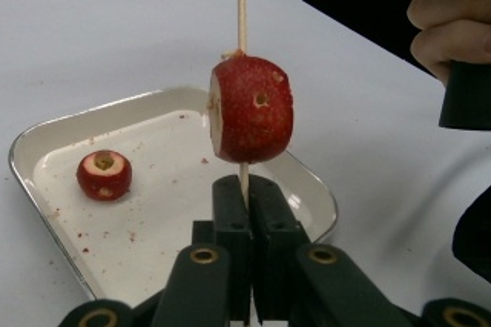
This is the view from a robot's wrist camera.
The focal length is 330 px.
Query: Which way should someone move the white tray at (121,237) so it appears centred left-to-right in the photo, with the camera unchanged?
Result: right
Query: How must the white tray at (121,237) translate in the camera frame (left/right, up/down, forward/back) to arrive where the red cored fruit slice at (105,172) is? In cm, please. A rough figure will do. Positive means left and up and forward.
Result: [1, 3, 0]
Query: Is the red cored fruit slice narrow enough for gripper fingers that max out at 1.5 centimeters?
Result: no
